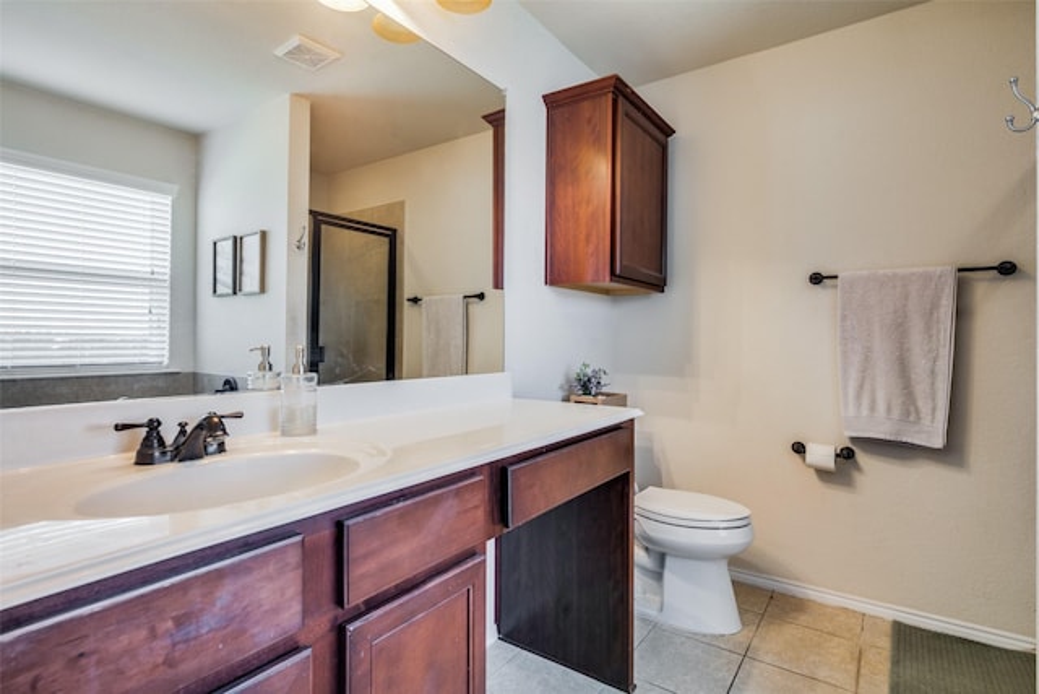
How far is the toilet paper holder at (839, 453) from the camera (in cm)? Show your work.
Edge pixels: (790, 447), (855, 454)
Actual size ≈ 26.0 cm
Size in the image = √((855 − 790)² + (454 − 447)²) = 65 px
Focal length ≈ 520 px
Depth = focal length × actual size ÷ size in the image = 520 × 26.0 ÷ 65 = 208.0 cm
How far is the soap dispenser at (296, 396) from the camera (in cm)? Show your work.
Edge pixels: (300, 345), (297, 436)
Actual size ≈ 20.9 cm
Size in the image = √((300 − 297)² + (436 − 345)²) = 91 px
Depth = focal length × actual size ÷ size in the image = 520 × 20.9 ÷ 91 = 119.4 cm
